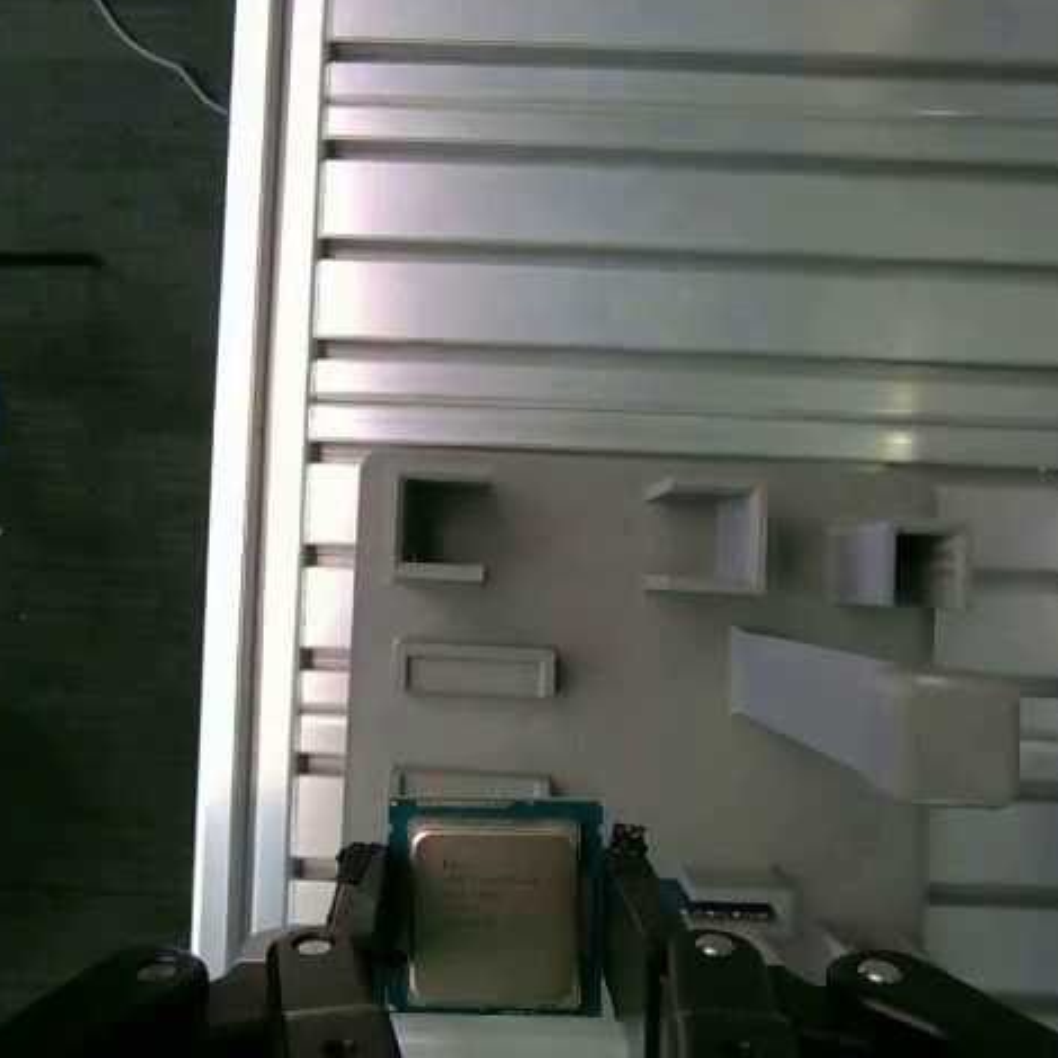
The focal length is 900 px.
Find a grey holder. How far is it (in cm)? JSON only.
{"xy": [930, 737], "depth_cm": 19.3}
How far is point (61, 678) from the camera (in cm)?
119.9
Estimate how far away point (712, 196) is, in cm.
34.7
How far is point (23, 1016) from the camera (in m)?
0.094
